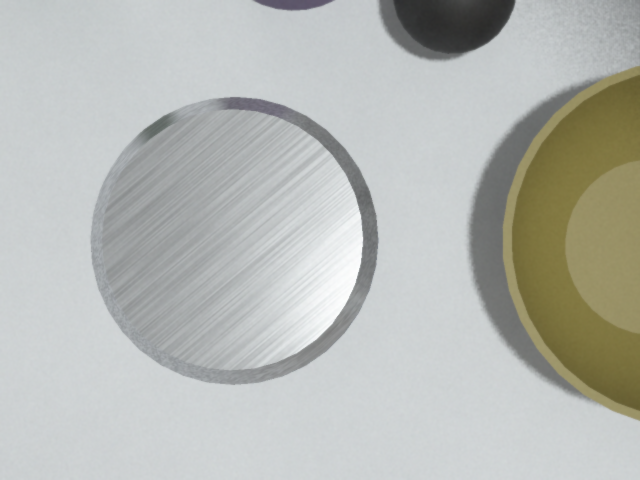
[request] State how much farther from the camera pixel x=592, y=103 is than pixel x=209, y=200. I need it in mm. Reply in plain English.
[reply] Pixel x=592, y=103 is farther by 78 mm.
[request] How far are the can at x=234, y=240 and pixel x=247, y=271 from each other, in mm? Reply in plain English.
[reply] They're about 8 mm apart.
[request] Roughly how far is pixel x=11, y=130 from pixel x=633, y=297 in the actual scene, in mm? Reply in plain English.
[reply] It's about 236 mm.
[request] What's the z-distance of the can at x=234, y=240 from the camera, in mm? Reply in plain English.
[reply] That's 239 mm.
